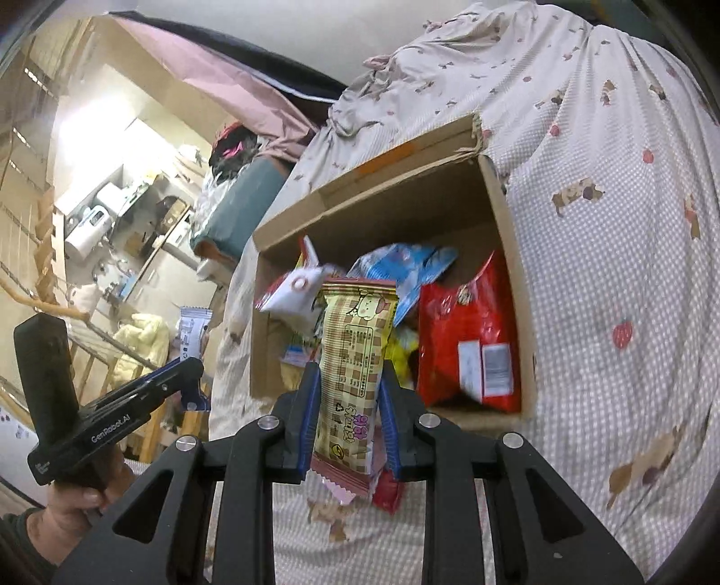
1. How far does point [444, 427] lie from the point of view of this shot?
approximately 7.4 centimeters
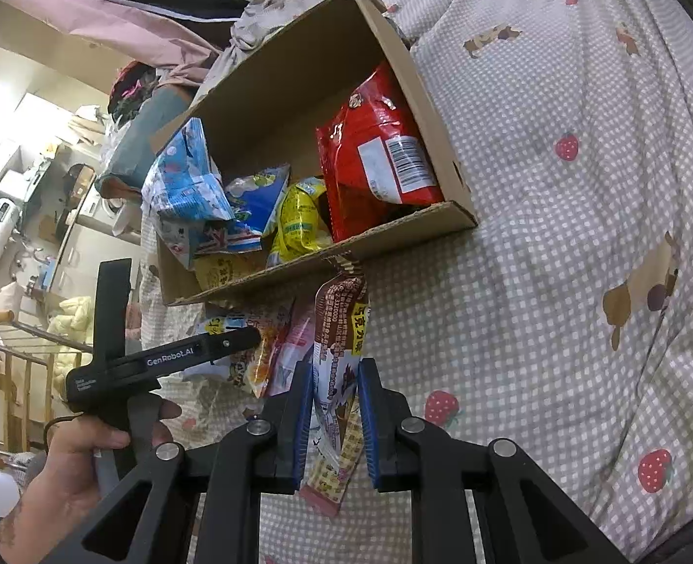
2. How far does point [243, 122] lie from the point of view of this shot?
approximately 28.1 centimeters
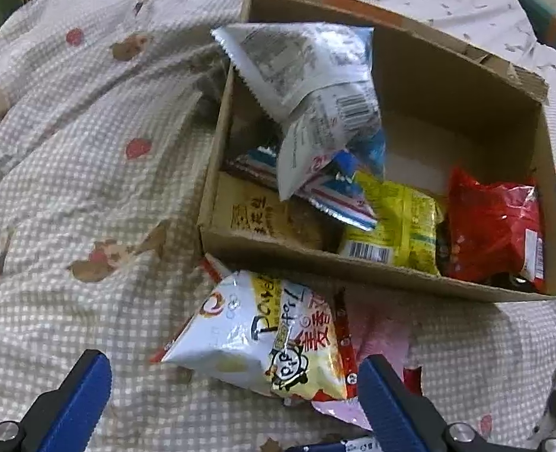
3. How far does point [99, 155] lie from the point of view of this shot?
approximately 28.2 centimeters
